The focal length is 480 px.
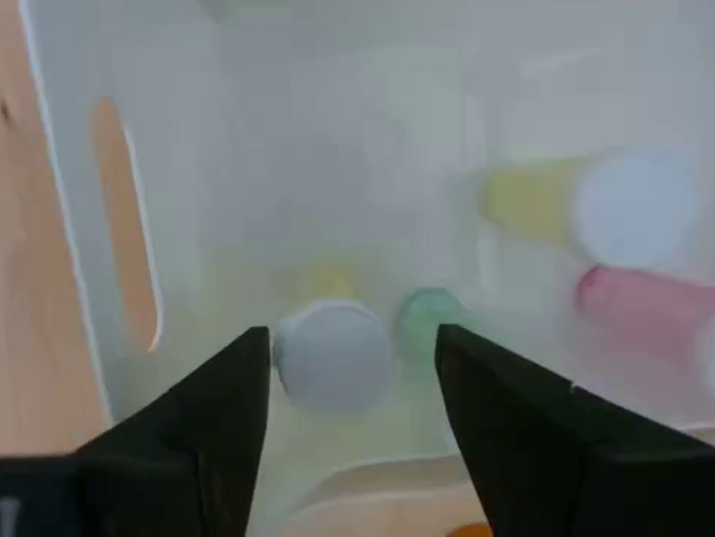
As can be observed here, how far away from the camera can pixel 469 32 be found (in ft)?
0.52

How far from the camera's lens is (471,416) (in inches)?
3.61

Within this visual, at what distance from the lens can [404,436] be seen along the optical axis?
0.602ft

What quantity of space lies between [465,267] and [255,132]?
0.09 metres

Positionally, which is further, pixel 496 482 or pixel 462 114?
pixel 462 114

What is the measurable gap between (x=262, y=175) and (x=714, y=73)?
152 mm

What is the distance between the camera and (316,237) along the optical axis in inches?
6.63

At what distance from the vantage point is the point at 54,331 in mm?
167

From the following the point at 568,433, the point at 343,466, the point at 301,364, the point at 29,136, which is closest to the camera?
the point at 568,433

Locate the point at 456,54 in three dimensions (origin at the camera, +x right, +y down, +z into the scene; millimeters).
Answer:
(32, -70, 161)

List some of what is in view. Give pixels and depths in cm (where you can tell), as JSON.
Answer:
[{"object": "yellow bottle", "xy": [538, 197]}, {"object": "white-capped bottle", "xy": [332, 355], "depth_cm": 10.3}]

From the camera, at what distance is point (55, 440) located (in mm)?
175

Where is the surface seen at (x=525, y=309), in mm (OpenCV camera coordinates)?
(59, 15, 178)

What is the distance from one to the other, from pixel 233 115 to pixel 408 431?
130mm

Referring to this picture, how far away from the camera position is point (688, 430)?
0.19 metres

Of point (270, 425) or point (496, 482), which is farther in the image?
point (270, 425)

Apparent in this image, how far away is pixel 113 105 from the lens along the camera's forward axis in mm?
155

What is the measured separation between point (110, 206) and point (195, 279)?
39 millimetres
